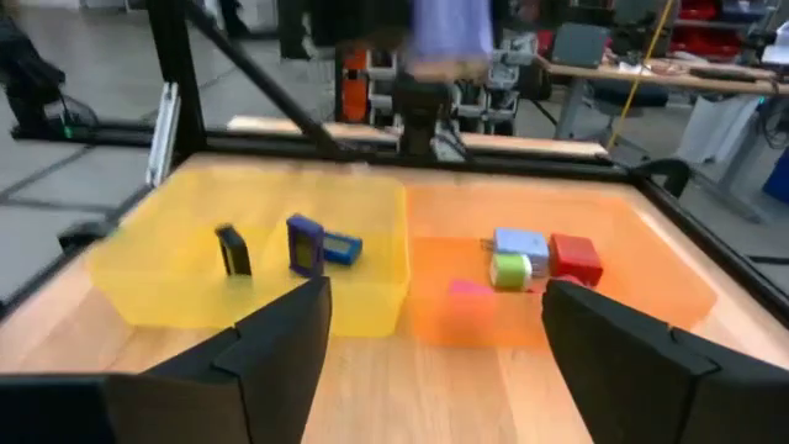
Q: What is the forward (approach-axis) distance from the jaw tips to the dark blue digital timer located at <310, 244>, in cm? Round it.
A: Approx. 25 centimetres.
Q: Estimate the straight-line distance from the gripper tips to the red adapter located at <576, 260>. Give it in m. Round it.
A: The gap is 0.35 metres.
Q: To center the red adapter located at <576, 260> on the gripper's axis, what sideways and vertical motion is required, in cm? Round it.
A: The gripper should go 18 centimetres to the right and 12 centimetres down.
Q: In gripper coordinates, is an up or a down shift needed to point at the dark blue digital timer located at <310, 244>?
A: Go down.
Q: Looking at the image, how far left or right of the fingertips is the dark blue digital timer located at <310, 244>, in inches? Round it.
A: Maybe 4 inches to the left.
